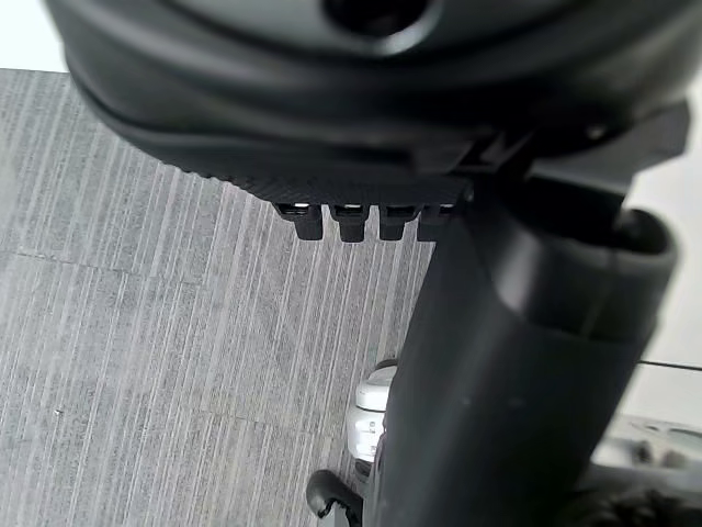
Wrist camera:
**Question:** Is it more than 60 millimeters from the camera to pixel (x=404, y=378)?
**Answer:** Yes.

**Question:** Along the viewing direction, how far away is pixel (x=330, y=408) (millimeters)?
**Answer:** 597 millimeters.

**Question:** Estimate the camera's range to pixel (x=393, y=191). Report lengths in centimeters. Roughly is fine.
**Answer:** 7 centimeters.

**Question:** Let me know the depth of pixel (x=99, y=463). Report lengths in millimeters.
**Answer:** 614 millimeters.

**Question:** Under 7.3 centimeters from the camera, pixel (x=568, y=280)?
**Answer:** Yes.

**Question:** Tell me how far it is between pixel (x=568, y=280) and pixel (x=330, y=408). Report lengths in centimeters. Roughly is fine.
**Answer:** 61 centimeters.

